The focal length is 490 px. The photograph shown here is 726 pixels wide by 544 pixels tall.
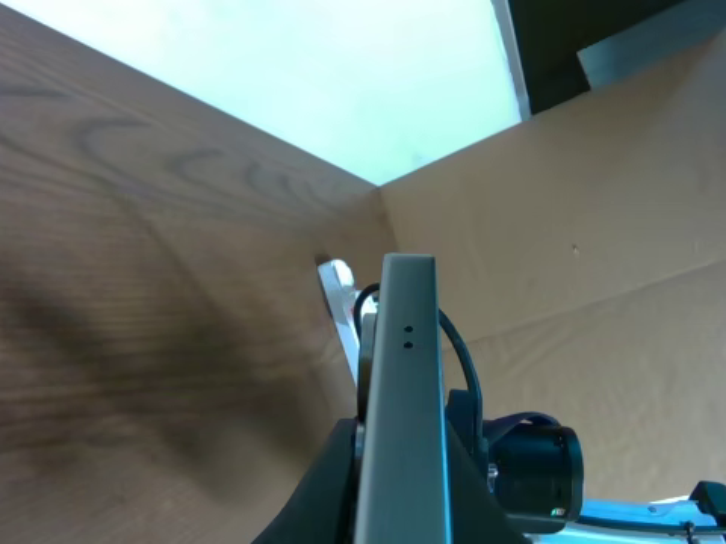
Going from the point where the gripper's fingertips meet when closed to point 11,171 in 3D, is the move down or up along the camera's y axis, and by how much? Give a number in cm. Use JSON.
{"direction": "up", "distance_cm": 10.5}

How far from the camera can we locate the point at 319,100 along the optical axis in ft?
2.365

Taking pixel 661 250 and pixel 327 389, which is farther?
pixel 661 250

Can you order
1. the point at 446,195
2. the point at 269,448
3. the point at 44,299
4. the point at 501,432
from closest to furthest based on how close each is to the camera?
the point at 501,432 → the point at 44,299 → the point at 269,448 → the point at 446,195

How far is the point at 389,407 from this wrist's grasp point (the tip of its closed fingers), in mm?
20

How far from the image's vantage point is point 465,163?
1089mm

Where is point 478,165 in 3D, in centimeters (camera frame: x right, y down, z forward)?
(25.7, -23.6, 107.4)

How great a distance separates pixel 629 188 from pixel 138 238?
0.888 metres

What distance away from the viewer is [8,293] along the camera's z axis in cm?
32.9

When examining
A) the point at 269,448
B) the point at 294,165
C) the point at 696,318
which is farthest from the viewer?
the point at 696,318

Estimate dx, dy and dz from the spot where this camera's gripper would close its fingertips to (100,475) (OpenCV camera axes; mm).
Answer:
(-181, 103, 244)

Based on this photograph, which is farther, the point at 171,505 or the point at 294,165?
the point at 294,165

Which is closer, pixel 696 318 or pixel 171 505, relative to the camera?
pixel 171 505

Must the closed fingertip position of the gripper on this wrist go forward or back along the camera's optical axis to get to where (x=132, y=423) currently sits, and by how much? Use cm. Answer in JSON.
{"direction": "forward", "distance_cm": 27.9}

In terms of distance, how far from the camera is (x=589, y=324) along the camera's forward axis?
3.198 ft

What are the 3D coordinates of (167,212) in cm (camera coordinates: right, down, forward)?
(-19.1, -5.9, 49.4)

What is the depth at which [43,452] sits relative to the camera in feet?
1.025

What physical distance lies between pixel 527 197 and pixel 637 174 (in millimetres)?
217

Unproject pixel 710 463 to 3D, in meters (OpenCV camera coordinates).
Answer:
(0.658, 0.363, 0.880)

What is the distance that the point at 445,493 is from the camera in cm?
6.4

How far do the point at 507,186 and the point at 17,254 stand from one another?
0.905 m

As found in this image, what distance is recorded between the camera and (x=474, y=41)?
2.283ft

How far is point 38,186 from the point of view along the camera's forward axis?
0.377 m

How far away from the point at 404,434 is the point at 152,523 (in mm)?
359

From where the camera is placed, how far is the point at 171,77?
22.26 inches

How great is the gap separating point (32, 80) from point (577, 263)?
0.920 meters

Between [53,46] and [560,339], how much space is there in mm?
940
